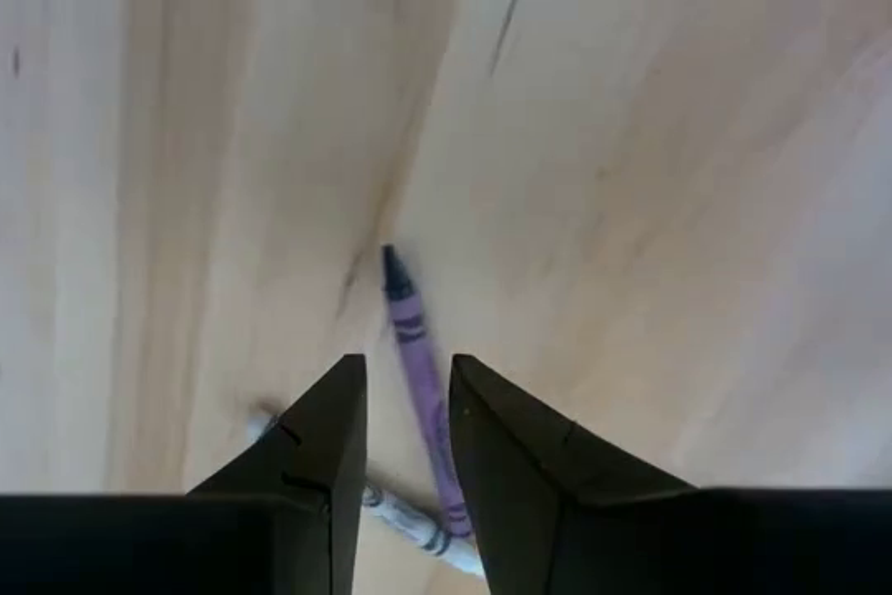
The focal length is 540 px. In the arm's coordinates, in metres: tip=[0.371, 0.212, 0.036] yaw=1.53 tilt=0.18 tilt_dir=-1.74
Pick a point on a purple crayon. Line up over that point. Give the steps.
Purple crayon: pixel (412, 346)
Going straight down, the gripper lands at: (429, 326)
Error right in the image ≈ -0.005 m
Error up in the image ≈ -0.005 m
Image right, in the arm's axes = (cos(yaw), sin(yaw)) = (cos(1.53), sin(1.53)) = (0.041, 0.999)
Image up, in the arm's axes = (-sin(yaw), cos(yaw)) = (-0.999, 0.041)
Move = error right × image right + error up × image up = -0.005 × (0.041, 0.999) + (-0.005) × (-0.999, 0.041) = (0.005, -0.005) m
Target = tip + move = (0.371, 0.212) + (0.005, -0.005) = (0.376, 0.207) m
Length of the move = √(0.005² + (-0.005)²) = 0.007 m
Lined up to begin with (within 0.02 m)? 0.007 < 0.02, so yes
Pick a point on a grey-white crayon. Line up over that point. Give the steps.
Grey-white crayon: pixel (397, 518)
Going straight down, the gripper lands at: (429, 326)
Error right in the image ≈ -0.008 m
Error up in the image ≈ -0.066 m
Image right, in the arm's axes = (cos(yaw), sin(yaw)) = (cos(1.53), sin(1.53)) = (0.041, 0.999)
Image up, in the arm's axes = (-sin(yaw), cos(yaw)) = (-0.999, 0.041)
Move = error right × image right + error up × image up = -0.008 × (0.041, 0.999) + (-0.066) × (-0.999, 0.041) = (0.066, -0.011) m
Target = tip + move = (0.371, 0.212) + (0.066, -0.011) = (0.437, 0.201) m
Length of the move = √(0.066² + (-0.011)²) = 0.067 m
Lined up to begin with (within 0.02 m)? 0.067 ≥ 0.02, so no
